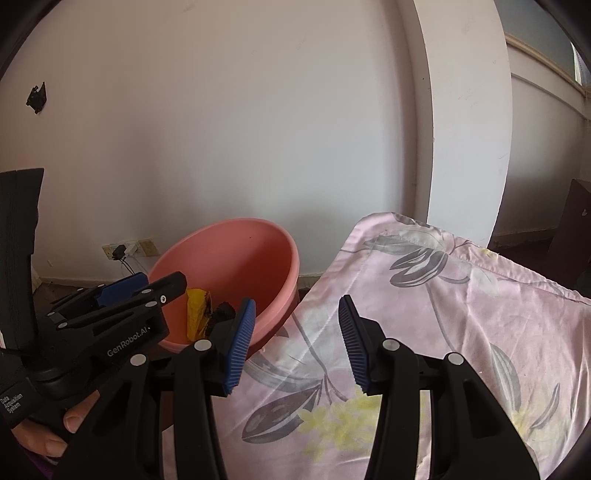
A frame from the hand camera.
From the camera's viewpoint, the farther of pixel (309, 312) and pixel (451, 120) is pixel (451, 120).
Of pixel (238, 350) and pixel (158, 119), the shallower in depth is pixel (238, 350).
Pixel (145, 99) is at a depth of 18.6 inches.
